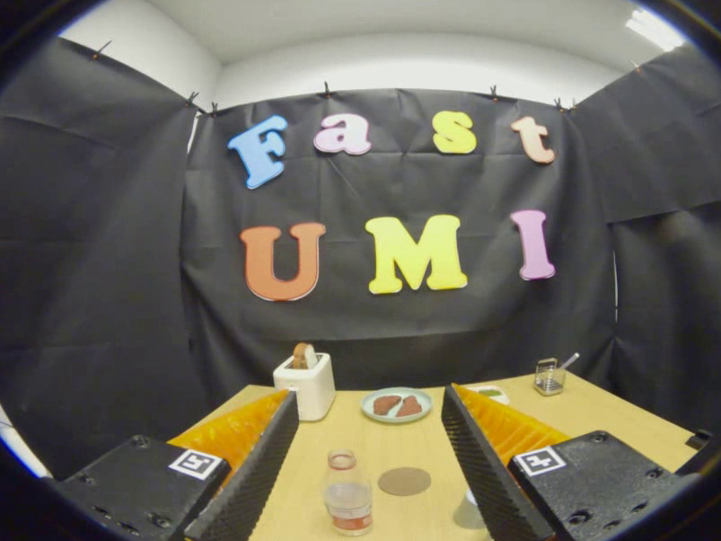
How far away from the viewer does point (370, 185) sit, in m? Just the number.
1.05
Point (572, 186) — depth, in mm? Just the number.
1000
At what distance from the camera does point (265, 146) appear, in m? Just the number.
1.09
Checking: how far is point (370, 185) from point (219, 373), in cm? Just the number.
100
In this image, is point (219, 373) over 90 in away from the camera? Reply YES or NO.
NO
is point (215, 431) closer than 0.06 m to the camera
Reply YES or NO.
NO
